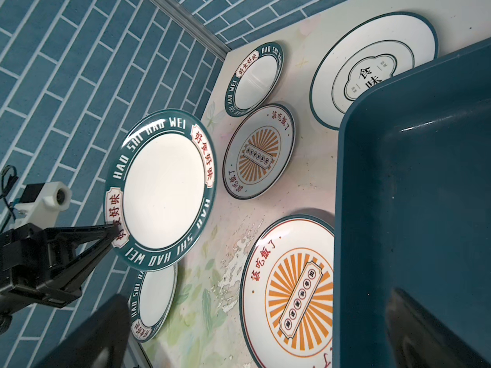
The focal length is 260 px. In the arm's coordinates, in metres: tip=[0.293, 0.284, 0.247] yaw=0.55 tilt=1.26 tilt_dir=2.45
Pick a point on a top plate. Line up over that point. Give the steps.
Top plate: at (391, 42)
Where the gripper would land: (437, 340)
Gap right in the picture ≈ 0.073 m (measured in the arm's xy plane; from this camera angle, the point appears left of the landing spot)
Gap up in the picture ≈ 0.332 m
Picture right, in the arm's axes = (cos(yaw), sin(yaw)) = (cos(0.55), sin(0.55)) = (0.853, 0.523)
Picture up, in the arm's axes = (-sin(yaw), cos(yaw)) = (-0.523, 0.853)
Move = gap right · picture right + gap up · picture up = 0.073 · (0.853, 0.523) + 0.332 · (-0.523, 0.853) = (-0.111, 0.321) m
New position = tip + move = (0.293, 0.284) + (-0.111, 0.321) = (0.182, 0.605) m
Distance to move = √((-0.111)² + 0.321²) = 0.340 m
Lined up to begin with (within 0.02 m)? 0.340 ≥ 0.02, so no
